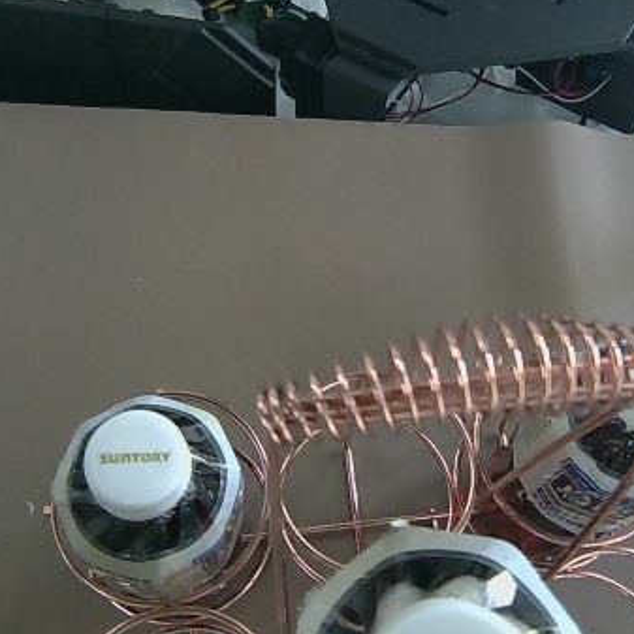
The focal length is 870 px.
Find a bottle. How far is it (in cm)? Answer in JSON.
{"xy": [149, 478], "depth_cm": 25.4}
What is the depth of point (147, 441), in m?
0.26
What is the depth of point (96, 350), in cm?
49.7
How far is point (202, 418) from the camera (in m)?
0.30
